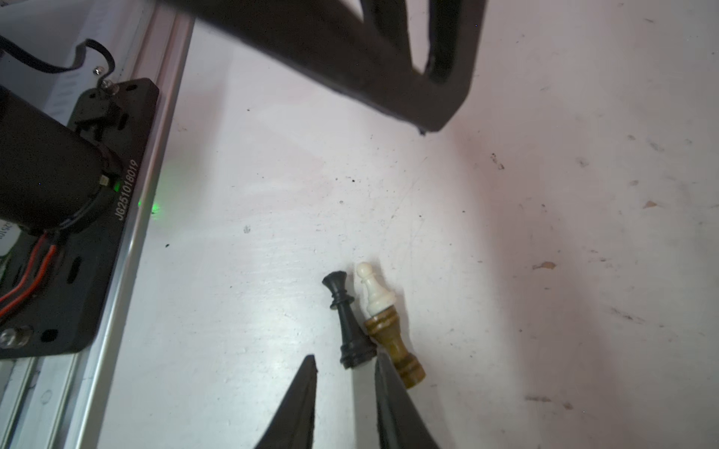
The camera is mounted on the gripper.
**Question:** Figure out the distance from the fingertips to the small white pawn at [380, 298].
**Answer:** Roughly 3.5 centimeters.

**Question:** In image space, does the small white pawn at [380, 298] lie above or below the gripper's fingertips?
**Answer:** Above.

